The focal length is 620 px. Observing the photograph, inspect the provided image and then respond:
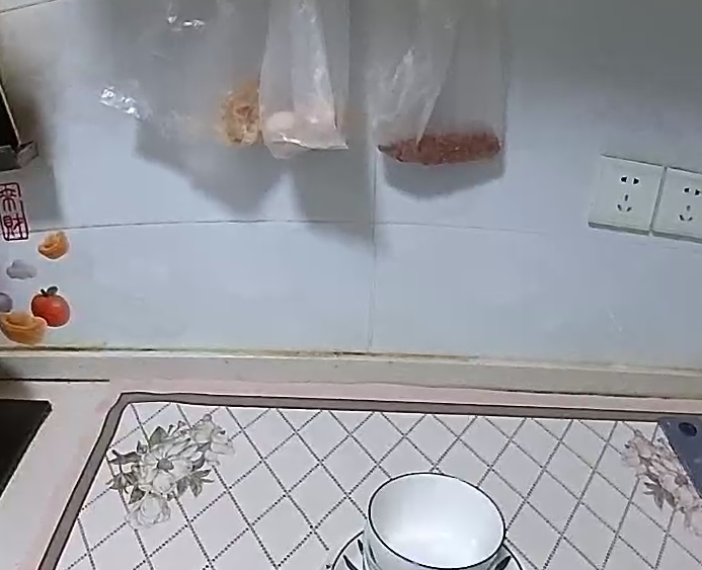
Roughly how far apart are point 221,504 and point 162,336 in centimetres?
27.3

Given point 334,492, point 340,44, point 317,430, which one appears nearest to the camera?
point 340,44

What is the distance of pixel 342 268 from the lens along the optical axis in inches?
29.68

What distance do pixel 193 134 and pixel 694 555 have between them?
69.3 cm

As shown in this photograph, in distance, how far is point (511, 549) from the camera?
1.875ft

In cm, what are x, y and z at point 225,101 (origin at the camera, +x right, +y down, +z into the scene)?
(-12.1, -18.6, 59.2)

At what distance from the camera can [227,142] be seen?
611 mm

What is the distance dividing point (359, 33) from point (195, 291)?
37.7 cm

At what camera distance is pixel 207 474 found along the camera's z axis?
0.66 meters

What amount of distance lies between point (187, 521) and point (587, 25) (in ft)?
2.24

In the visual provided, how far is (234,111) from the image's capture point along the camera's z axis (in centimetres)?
59.8

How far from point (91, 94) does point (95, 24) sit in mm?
83

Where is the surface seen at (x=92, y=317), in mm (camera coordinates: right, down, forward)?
(-348, 34, 791)

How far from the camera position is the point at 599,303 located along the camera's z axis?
76.6 centimetres

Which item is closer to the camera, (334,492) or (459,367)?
(334,492)

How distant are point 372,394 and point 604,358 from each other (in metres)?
0.33

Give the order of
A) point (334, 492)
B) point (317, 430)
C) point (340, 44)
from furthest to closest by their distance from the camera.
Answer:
point (317, 430), point (334, 492), point (340, 44)

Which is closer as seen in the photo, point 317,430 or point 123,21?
point 123,21

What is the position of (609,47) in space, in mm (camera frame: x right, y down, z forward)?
(281, -274, 612)

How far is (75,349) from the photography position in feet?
2.65

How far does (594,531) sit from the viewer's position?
0.59m

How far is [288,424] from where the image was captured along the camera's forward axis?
29.31 inches
